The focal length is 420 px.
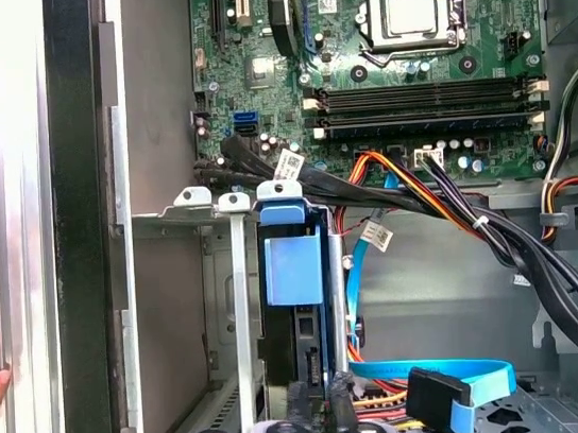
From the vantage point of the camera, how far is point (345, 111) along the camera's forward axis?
11.53 inches

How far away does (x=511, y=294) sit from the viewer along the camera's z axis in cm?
30.0

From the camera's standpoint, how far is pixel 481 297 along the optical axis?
0.302 meters

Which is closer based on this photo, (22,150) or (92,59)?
(92,59)

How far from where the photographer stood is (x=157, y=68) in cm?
25.4

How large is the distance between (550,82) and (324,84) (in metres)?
0.159

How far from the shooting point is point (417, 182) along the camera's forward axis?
24.4cm

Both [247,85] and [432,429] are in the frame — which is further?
[247,85]

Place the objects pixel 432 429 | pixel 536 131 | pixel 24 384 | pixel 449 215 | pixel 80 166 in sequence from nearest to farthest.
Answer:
pixel 432 429 → pixel 80 166 → pixel 449 215 → pixel 536 131 → pixel 24 384

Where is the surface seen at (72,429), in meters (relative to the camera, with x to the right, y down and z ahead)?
(-0.079, 0.078, 0.149)

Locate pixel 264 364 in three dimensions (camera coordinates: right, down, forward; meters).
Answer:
(-0.010, 0.059, 0.165)

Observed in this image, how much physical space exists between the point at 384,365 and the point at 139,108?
0.181 metres

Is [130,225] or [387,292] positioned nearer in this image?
[130,225]

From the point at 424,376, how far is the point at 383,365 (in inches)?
3.57

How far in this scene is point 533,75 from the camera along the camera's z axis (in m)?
0.284

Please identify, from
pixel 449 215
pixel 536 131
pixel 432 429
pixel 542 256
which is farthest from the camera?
pixel 536 131

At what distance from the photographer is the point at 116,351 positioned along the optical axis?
6.01 inches

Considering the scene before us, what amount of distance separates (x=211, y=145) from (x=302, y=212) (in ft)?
0.554

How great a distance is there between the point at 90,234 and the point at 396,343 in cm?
23.4

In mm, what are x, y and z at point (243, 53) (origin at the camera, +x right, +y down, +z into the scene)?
(-33, -118, 310)

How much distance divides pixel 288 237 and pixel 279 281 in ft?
0.057

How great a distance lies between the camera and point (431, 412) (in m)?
0.111

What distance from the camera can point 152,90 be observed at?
0.242m
